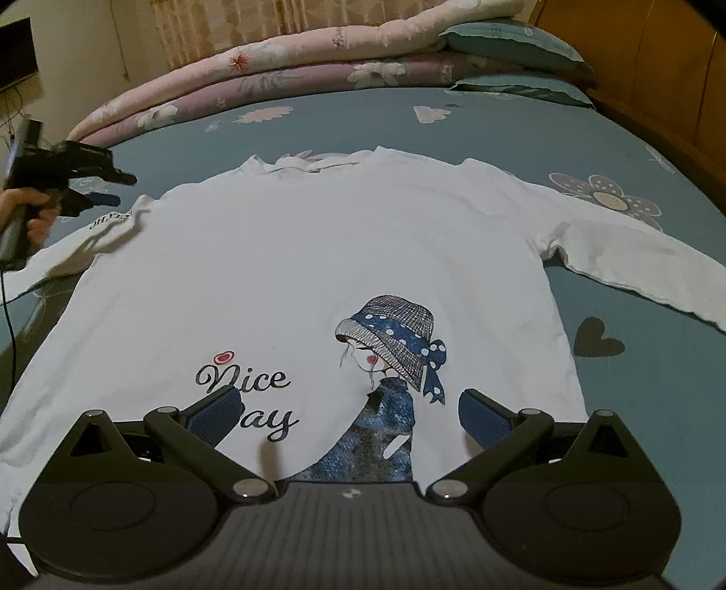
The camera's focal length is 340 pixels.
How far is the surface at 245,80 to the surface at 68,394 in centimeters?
101.3
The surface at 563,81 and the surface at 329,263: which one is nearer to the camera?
surface at 329,263
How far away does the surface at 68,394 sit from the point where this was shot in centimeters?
19.8
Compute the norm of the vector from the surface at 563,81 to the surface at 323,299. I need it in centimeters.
102.4
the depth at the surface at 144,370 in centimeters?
21.0
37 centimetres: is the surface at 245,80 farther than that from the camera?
Yep.
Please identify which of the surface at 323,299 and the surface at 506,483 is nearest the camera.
surface at 506,483
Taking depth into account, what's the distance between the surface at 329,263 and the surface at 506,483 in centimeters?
22.5
